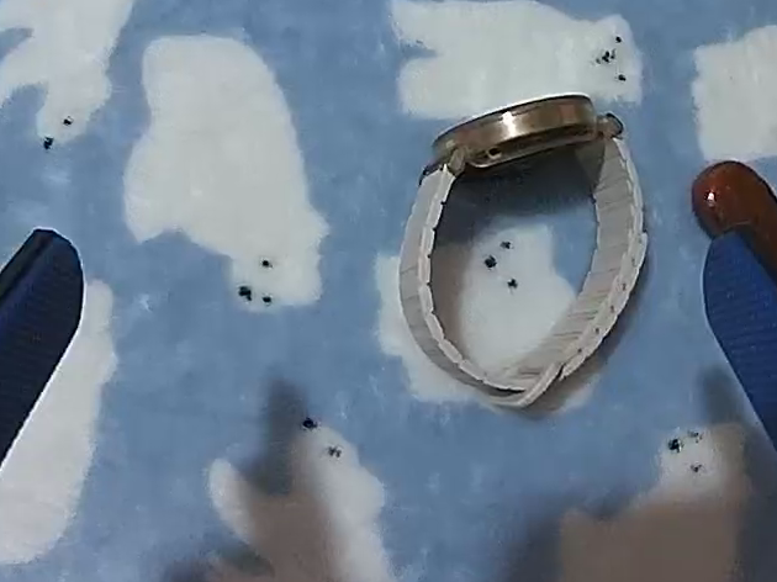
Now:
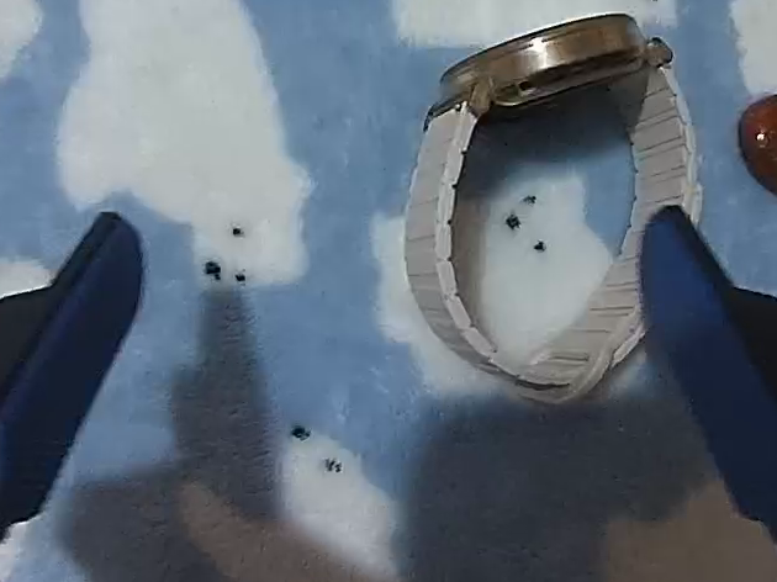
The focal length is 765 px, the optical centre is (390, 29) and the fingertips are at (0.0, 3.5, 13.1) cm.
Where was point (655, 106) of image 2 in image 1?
[610, 170]
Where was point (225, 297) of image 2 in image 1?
[254, 315]
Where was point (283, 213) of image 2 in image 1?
[303, 250]
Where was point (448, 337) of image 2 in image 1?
[429, 351]
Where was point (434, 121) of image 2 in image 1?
[426, 179]
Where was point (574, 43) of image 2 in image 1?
[537, 118]
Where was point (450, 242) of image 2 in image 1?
[430, 273]
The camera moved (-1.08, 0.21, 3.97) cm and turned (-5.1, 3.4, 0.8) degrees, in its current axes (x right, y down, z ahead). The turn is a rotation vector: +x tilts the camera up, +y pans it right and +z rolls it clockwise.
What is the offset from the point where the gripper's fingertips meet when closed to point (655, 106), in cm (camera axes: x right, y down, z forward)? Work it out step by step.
Same point in image 1: (610, 170)
Lens distortion: small
Corrected for the turn = (610, 170) rotated by (5.1, -3.4, -0.8) degrees = (561, 96)
Disparity in x = 561 - 655 = -94 px
Pixels from centre = 561 - 390 = 171 px
Depth = (focal length × move right - pixels from centre × move ahead) / disparity = (765 × (-1.08) - 171 × 3.97) / (-94) = (-826.2 - 678.87) / (-94) = -1505.07 / (-94) = 16.0 cm
Right of the camera ≈ 5.8 cm
Down from the camera ≈ 1.7 cm
From the fingertips = (right, down, depth) - fingertips = (5.8, 1.7, 16.0) - (0.0, 3.5, 13.1) = (5.8, -1.8, 2.9) cm
Between the fingers? no
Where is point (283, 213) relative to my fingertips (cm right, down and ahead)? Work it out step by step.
Same point in image 1: (303, 250)
Lens distortion: too large to triangulate
Depth by eye ≈ 15.4 cm
Right of the camera = (x - centre x) × depth / focal length = (283 - 390) × 15.4 / 765 = -2.2 cm
Down from the camera = (y - centre y) × depth / focal length = (213 - 29) × 15.4 / 765 = 3.7 cm
From the fingertips = (right, down, depth) - fingertips = (-2.2, 3.7, 15.4) - (0.0, 3.5, 13.1) = (-2.2, 0.2, 2.3) cm
Between the fingers? no
